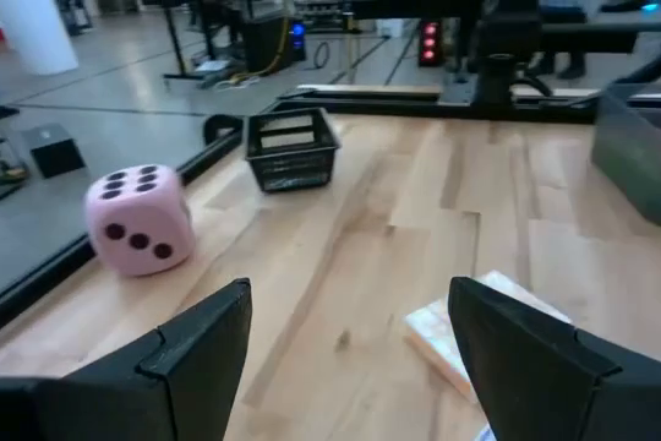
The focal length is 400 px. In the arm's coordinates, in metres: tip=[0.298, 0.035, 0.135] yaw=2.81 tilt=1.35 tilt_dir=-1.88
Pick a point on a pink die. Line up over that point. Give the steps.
Pink die: at (137, 214)
Where the gripper would land: below the picture
Offset right in the picture ≈ -0.171 m
Offset up in the picture ≈ 0.204 m
Picture right, in the arm's axes = (cos(yaw), sin(yaw)) = (cos(2.81), sin(2.81)) = (-0.946, 0.326)
Picture up, in the arm's axes = (-sin(yaw), cos(yaw)) = (-0.326, -0.946)
Move = offset right · picture right + offset up · picture up = -0.171 · (-0.946, 0.326) + 0.204 · (-0.326, -0.946) = (0.095, -0.249) m
Target = tip + move = (0.298, 0.035) + (0.095, -0.249) = (0.393, -0.214) m
Distance to move = √(0.095² + (-0.249)²) = 0.267 m
Lined up to begin with (within 0.02 m)? 0.267 ≥ 0.02, so no
